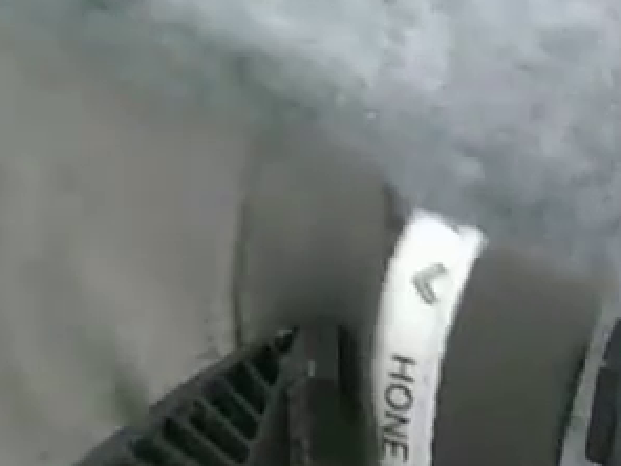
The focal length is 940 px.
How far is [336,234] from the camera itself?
13.5 cm

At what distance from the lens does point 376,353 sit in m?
0.134

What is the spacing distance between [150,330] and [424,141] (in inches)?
1.96

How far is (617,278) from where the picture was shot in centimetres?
14.9

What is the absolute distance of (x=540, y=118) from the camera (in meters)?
0.146

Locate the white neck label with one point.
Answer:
(405,412)

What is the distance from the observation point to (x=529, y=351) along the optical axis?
0.436 ft

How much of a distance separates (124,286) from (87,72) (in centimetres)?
3.1

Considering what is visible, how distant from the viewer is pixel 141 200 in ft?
0.452

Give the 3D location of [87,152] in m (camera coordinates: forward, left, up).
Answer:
(0.137, 0.031, 0.011)

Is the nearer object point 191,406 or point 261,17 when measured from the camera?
point 191,406

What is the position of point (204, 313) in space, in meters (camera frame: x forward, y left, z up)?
(0.139, 0.015, -0.012)

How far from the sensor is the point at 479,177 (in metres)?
0.147

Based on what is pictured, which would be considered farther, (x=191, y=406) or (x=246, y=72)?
(x=246, y=72)

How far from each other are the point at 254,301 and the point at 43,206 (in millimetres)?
33

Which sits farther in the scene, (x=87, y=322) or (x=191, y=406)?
(x=87, y=322)

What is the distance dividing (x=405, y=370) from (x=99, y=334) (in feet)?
0.146

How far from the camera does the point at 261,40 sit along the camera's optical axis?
0.144 meters
